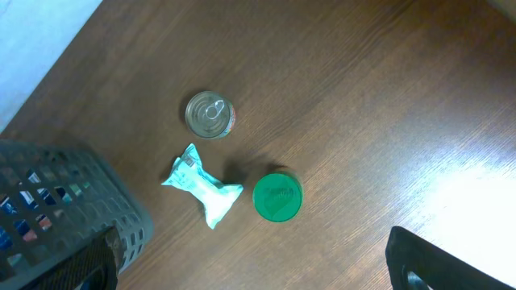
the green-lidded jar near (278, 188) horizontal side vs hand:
Right.
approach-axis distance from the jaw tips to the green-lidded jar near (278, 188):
21.8 centimeters.
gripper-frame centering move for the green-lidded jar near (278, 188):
Right: 2.9 centimeters, down: 12.6 centimeters.
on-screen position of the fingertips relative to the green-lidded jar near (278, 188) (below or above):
Below.
